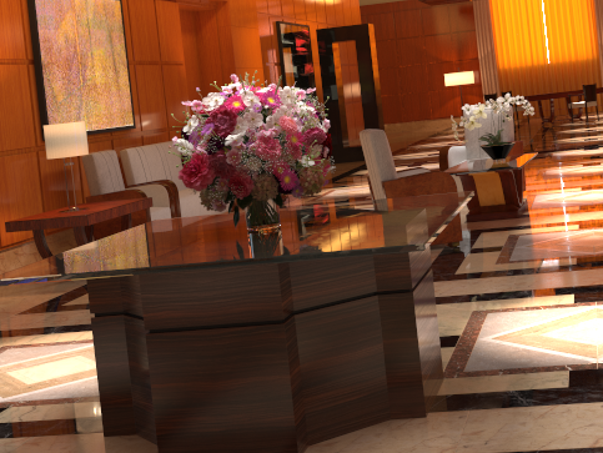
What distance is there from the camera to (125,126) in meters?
12.1

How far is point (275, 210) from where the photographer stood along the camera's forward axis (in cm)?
463

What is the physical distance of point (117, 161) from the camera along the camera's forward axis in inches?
433

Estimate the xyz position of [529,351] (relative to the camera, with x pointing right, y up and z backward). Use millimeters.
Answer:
(1049, -574, -5100)

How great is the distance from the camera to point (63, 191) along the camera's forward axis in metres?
10.8

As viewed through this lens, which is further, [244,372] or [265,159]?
[265,159]

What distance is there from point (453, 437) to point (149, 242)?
4.90 ft

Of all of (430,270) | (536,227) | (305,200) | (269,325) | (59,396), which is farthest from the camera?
(305,200)

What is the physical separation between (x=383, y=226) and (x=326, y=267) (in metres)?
0.28

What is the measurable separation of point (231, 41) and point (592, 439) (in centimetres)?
1236

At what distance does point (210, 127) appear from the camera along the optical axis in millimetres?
4371

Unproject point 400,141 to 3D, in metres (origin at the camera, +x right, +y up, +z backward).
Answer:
(2.31, 1.98, -25.92)

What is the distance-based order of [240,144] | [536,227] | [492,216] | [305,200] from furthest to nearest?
[305,200] > [492,216] > [536,227] > [240,144]

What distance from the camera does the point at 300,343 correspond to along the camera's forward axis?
4.15 metres

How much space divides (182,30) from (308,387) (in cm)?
1160

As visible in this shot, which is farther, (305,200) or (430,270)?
(305,200)

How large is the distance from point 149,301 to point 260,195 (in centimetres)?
64

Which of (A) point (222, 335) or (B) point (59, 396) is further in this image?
(B) point (59, 396)

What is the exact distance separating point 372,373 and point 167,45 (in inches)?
390

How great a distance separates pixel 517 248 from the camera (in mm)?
8064

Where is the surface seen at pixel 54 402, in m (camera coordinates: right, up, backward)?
(-1.12, -0.79, -5.35)

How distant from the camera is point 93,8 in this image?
11.6 metres

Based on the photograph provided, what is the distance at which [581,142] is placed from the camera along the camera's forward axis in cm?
1844
